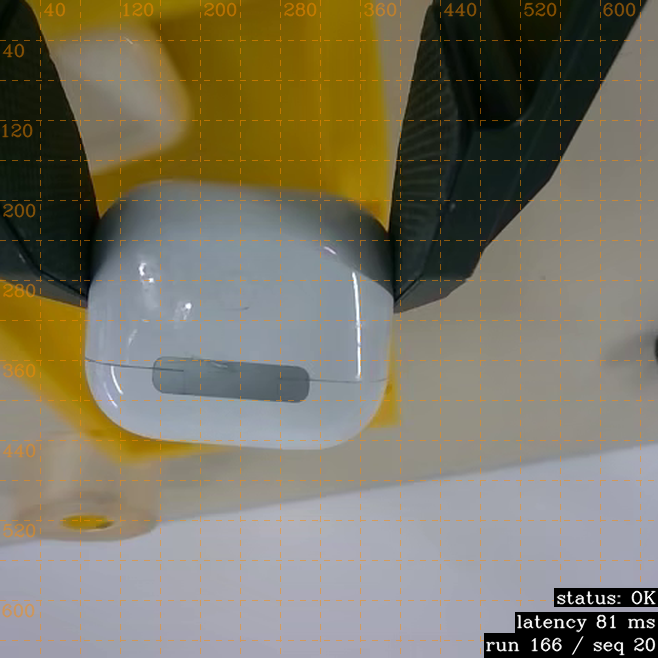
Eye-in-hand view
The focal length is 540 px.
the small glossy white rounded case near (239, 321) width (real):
2.0 in.
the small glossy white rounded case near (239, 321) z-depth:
3.5 in.
